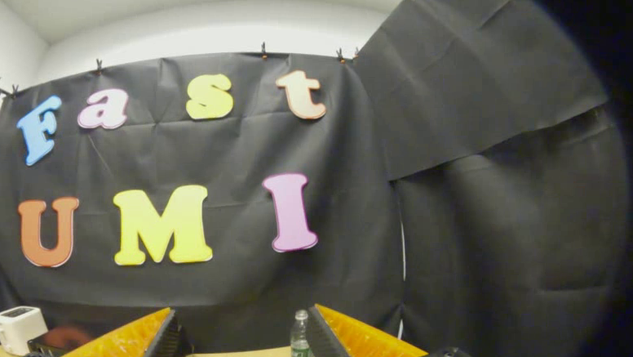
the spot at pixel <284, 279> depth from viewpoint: 84.0 centimetres.
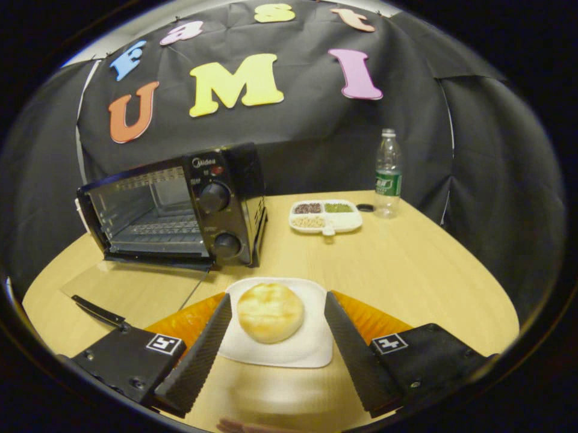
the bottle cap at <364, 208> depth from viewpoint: 48.6 centimetres.
